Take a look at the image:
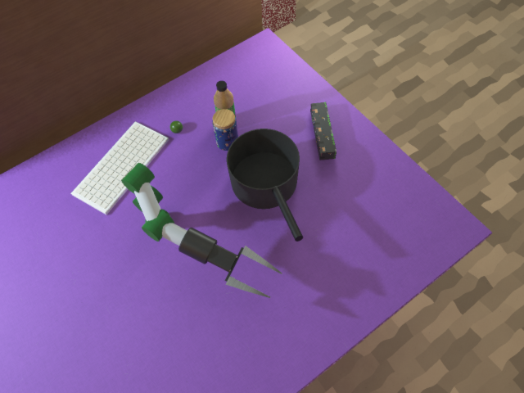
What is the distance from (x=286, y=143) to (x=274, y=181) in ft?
0.378

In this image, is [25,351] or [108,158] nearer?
[25,351]

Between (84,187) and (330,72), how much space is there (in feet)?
5.164

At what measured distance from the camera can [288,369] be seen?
1.150 metres

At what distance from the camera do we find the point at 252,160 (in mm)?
1441

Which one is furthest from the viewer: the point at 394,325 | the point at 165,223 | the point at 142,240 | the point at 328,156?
the point at 394,325

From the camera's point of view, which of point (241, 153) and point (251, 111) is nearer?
point (241, 153)

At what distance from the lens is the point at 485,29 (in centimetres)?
266.5

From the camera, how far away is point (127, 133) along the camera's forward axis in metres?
1.487

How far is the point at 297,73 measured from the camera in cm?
161.1

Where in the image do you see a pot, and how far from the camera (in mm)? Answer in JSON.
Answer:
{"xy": [265, 169], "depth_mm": 1423}

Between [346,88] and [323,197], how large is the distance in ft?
4.176

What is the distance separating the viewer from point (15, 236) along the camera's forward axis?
1.345m

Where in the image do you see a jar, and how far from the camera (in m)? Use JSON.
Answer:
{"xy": [224, 128], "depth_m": 1.369}

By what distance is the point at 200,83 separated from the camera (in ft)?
5.256

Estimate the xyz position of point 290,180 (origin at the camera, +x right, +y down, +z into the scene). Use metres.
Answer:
(0.075, -0.043, 1.282)

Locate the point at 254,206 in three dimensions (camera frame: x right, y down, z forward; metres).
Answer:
(-0.022, 0.029, 1.360)

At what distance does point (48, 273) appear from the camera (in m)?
1.287

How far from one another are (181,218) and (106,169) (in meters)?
0.281
